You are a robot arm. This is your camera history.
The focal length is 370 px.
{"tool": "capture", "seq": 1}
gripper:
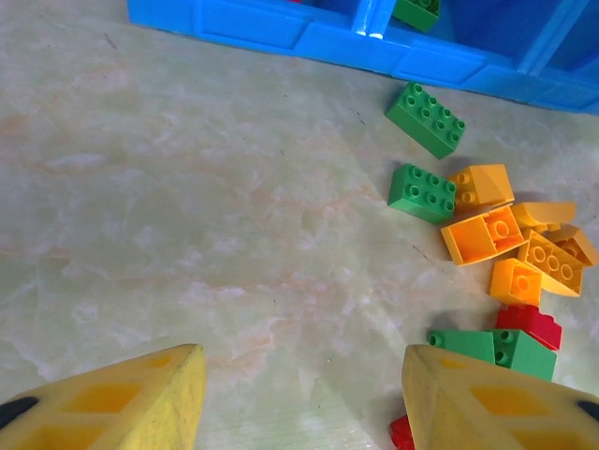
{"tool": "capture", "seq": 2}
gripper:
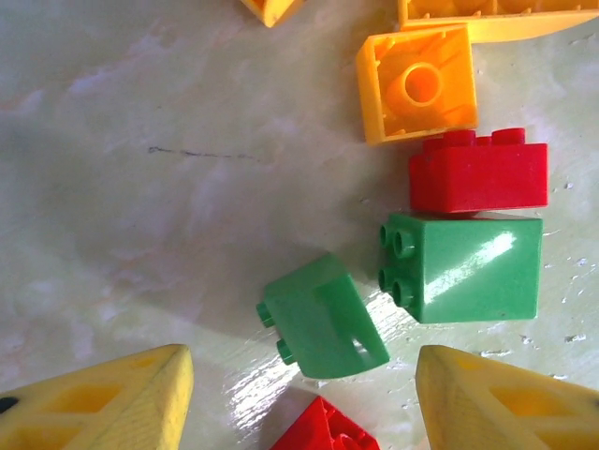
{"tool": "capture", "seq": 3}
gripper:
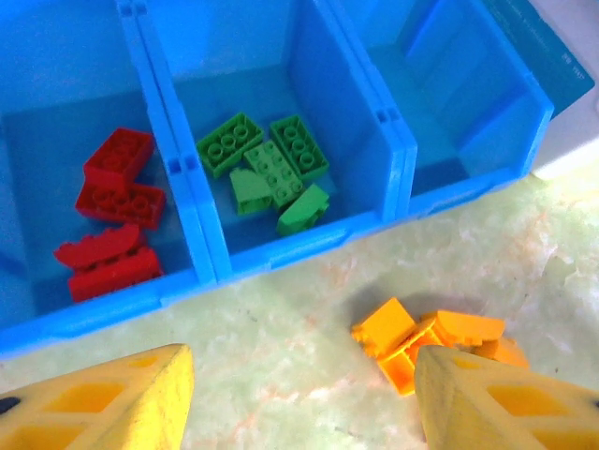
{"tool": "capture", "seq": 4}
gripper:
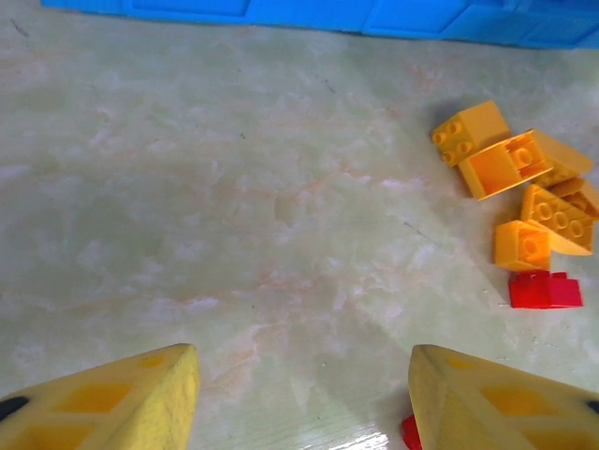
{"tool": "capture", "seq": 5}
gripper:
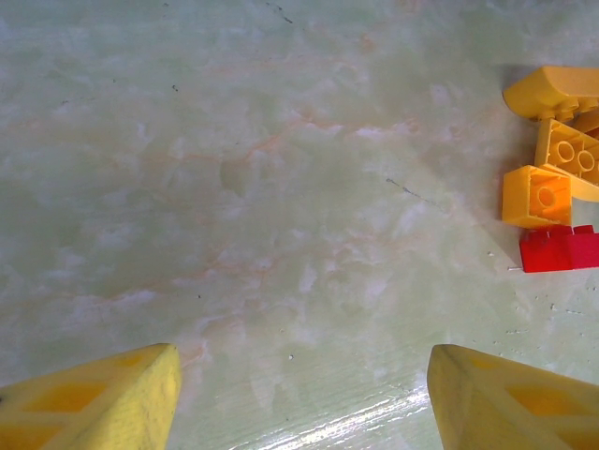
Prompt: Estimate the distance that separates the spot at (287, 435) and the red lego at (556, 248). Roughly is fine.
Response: Around 177mm, point to point.

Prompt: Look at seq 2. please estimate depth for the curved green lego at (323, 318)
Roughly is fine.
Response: I'd say 113mm.

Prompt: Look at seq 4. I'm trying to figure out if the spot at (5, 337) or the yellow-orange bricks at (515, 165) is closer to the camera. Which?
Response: The spot at (5, 337) is nearer.

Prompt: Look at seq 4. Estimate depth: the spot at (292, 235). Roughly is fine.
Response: The spot at (292, 235) sits about 230mm away.

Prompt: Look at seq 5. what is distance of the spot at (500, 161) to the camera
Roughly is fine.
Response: It's roughly 236mm from the lens.

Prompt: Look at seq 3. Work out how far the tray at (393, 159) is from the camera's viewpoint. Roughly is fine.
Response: Depth: 267mm.

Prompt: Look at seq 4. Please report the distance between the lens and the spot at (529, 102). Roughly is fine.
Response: That's 336mm.

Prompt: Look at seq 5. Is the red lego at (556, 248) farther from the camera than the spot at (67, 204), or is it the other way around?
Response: My answer is the red lego at (556, 248).

